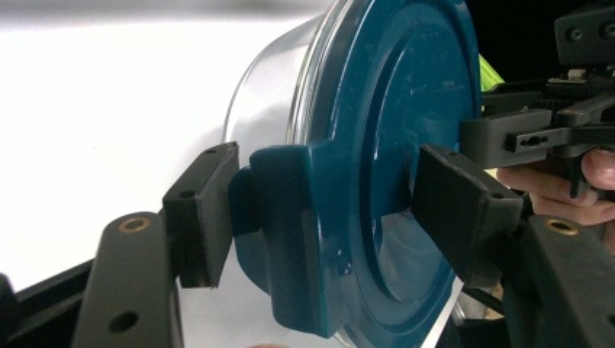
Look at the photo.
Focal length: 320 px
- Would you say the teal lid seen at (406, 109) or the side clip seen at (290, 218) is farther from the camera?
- the teal lid
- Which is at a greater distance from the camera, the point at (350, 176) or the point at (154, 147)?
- the point at (154, 147)
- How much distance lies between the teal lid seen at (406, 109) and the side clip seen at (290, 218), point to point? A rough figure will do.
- approx. 0.06 m
